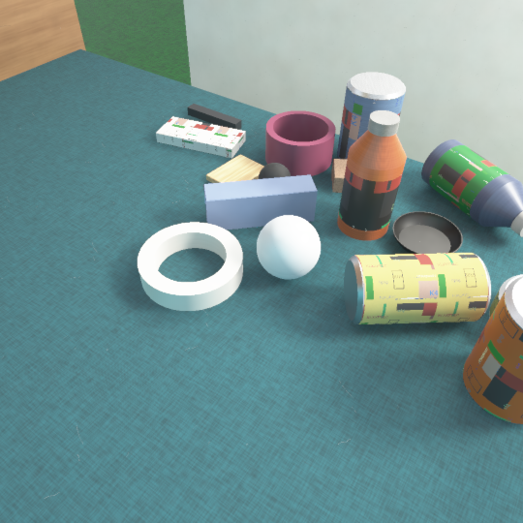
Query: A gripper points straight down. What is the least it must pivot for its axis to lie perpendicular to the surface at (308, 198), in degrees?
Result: 90
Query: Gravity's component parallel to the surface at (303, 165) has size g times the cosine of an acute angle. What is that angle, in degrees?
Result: 0
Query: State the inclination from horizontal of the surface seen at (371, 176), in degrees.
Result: 90
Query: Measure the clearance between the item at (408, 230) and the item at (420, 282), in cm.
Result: 3.0
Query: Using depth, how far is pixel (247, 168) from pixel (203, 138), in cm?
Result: 9.1
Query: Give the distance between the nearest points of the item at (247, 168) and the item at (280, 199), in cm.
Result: 3.3
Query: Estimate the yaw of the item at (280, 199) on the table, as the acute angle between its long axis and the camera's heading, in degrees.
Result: 80
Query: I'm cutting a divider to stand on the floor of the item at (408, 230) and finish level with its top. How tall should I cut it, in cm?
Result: 1.3
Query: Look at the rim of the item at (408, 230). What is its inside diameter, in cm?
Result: 7.5
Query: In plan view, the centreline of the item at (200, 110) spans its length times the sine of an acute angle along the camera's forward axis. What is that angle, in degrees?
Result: 34
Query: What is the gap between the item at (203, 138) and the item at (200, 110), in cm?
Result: 1.7
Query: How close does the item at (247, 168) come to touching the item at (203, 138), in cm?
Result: 1.0
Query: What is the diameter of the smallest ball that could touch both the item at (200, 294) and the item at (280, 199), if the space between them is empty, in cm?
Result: 1.2
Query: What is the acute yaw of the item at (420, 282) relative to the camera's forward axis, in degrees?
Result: 87
